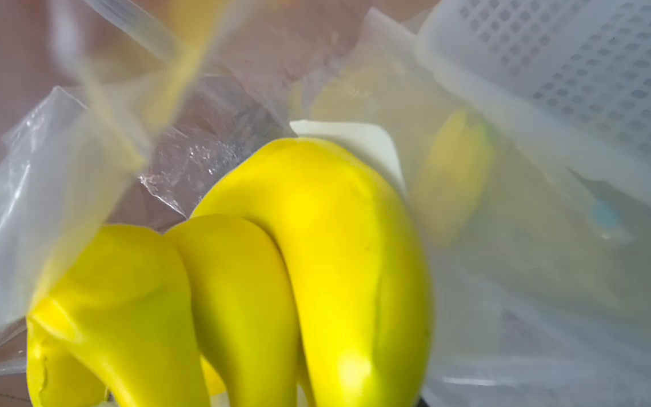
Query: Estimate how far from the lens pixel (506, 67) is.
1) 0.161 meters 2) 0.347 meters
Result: 2
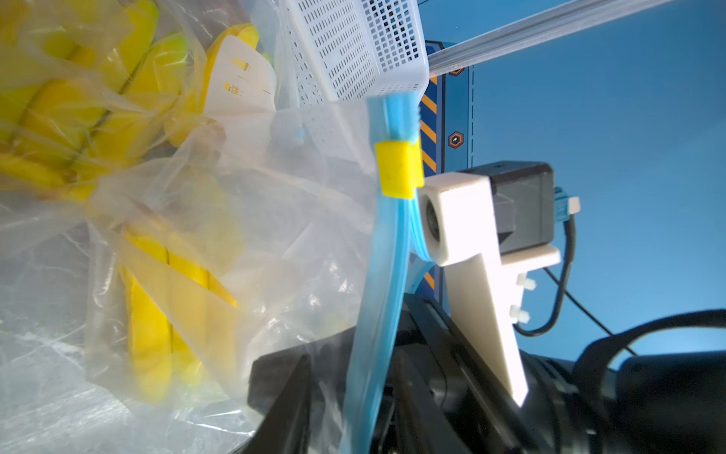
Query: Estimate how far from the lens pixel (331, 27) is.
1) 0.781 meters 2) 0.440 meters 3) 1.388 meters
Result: 2
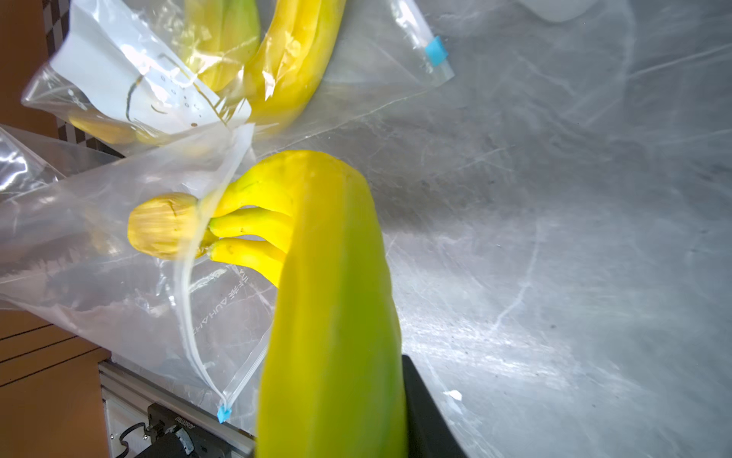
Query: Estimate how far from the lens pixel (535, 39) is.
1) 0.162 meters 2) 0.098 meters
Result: 1
